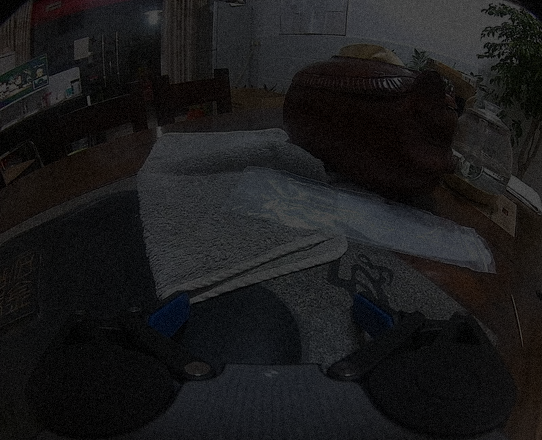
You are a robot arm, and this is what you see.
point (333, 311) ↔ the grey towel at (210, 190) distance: 15.9 centimeters.
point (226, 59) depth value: 292.5 centimeters.
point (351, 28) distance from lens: 181.4 centimeters.
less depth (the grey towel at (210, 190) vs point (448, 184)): The grey towel at (210, 190).
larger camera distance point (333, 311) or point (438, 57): Point (438, 57).
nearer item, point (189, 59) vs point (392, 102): Point (392, 102).
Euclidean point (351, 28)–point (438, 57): 97.9 centimeters.
